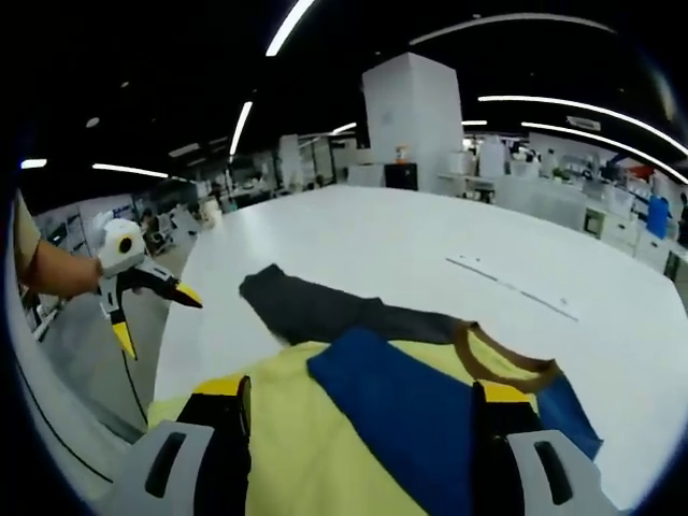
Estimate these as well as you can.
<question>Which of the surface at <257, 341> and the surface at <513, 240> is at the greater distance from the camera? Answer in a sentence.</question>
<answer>Between the surface at <513, 240> and the surface at <257, 341>, the one that lies farther from the camera is the surface at <513, 240>.</answer>
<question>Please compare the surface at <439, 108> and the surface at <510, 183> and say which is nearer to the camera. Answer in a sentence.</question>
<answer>Out of the surface at <439, 108> and the surface at <510, 183>, closest to the camera is the surface at <510, 183>.</answer>
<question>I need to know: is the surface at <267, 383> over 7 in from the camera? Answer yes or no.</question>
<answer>Yes</answer>
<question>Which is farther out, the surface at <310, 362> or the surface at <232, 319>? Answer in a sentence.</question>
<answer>Between the surface at <232, 319> and the surface at <310, 362>, the one that lies farther from the camera is the surface at <232, 319>.</answer>
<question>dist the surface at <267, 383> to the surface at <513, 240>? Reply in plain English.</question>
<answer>Straight-line distance, the surface at <267, 383> to the surface at <513, 240>: 23.7 in.</answer>
